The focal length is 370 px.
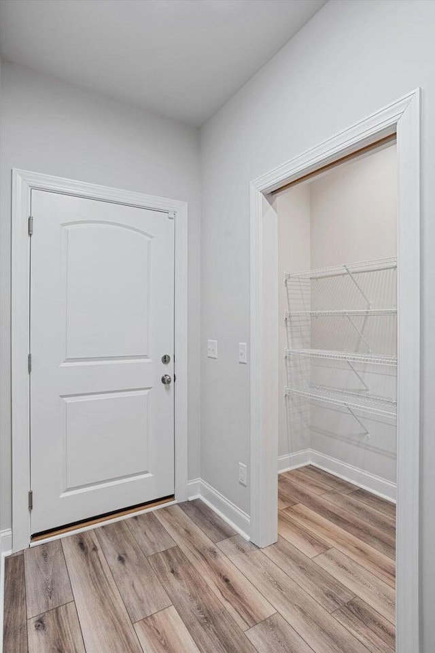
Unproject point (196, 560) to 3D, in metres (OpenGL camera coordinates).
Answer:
(-0.11, -1.22, -1.91)

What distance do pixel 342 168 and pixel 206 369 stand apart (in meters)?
1.95

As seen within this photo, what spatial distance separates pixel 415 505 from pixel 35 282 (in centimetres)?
206

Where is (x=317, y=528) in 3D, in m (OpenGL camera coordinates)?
(0.61, -1.22, -2.22)

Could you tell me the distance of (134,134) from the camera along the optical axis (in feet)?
7.75

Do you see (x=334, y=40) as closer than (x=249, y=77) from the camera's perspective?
Yes

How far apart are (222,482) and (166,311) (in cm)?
118

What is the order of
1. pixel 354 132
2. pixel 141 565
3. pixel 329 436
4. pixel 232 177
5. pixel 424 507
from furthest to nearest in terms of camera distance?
pixel 329 436 > pixel 232 177 > pixel 141 565 > pixel 354 132 > pixel 424 507

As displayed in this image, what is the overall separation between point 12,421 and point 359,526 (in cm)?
211

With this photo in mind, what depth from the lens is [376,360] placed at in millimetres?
2279

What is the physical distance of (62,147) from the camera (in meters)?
2.13

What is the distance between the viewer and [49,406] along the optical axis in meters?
2.12

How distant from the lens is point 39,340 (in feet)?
6.81

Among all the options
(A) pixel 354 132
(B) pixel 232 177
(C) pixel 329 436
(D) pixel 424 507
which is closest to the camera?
(D) pixel 424 507

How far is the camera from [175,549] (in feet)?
6.60

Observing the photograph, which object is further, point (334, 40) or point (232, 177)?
point (232, 177)

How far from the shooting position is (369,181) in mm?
2719

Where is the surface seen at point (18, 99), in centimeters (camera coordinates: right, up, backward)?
(-109, 124, -201)

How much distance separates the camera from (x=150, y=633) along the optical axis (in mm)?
1477

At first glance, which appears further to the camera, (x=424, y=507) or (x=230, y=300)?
(x=230, y=300)

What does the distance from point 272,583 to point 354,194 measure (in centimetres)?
261

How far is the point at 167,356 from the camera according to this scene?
2.49m

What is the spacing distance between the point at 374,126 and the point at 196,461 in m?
2.25
